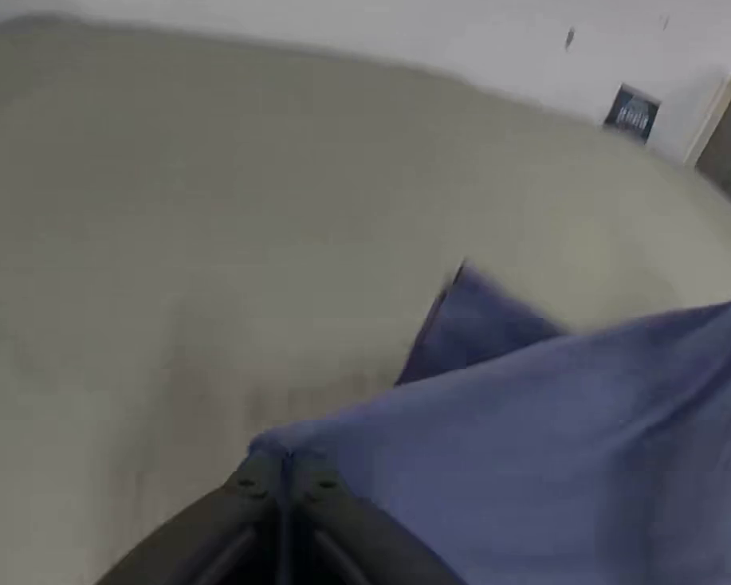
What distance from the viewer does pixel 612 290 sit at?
0.570 m

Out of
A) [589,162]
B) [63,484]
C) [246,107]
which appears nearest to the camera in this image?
[63,484]

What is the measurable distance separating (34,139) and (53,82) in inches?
7.66

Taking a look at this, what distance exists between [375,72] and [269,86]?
0.299 metres

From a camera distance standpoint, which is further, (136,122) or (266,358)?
(136,122)

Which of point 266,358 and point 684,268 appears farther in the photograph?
point 684,268

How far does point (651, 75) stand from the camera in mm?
1056

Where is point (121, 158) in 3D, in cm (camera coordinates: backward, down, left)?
(-46.2, -15.9, 28.4)

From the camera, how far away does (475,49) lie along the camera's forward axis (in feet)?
3.269

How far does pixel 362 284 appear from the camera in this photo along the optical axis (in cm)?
43.5

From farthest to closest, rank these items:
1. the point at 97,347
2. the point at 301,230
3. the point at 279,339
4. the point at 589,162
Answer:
the point at 589,162
the point at 301,230
the point at 279,339
the point at 97,347

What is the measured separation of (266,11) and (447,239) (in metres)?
0.738

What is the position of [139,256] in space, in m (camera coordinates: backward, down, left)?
(-0.375, -0.032, 0.205)

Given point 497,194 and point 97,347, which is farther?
point 497,194

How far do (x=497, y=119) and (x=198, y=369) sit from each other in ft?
2.722

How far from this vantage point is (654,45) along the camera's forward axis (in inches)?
39.01

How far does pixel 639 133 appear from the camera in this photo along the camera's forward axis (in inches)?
46.95

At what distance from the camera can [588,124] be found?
1139 mm

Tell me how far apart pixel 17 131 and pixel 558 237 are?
0.760 meters

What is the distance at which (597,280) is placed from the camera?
1.888 ft

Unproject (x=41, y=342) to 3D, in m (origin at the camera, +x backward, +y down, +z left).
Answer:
(-0.291, 0.043, 0.251)

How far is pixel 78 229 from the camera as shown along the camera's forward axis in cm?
37.4

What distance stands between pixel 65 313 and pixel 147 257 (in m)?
0.093
